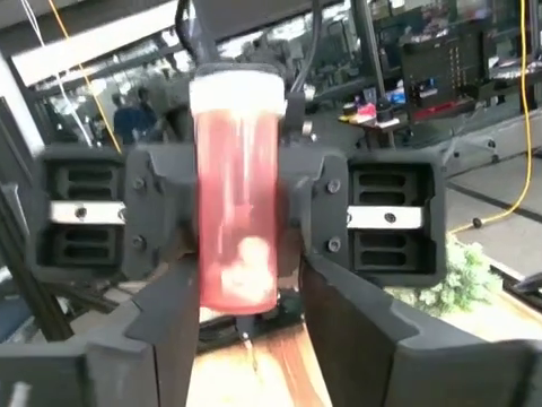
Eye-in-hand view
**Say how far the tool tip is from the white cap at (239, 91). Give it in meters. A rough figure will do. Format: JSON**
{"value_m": 0.05}

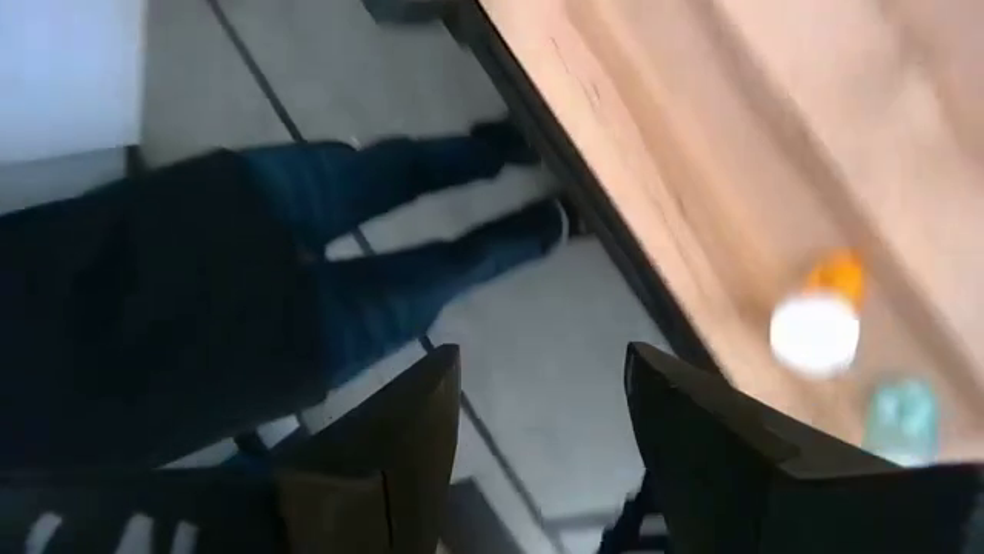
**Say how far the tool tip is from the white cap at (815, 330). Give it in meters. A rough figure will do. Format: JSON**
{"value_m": 0.12}

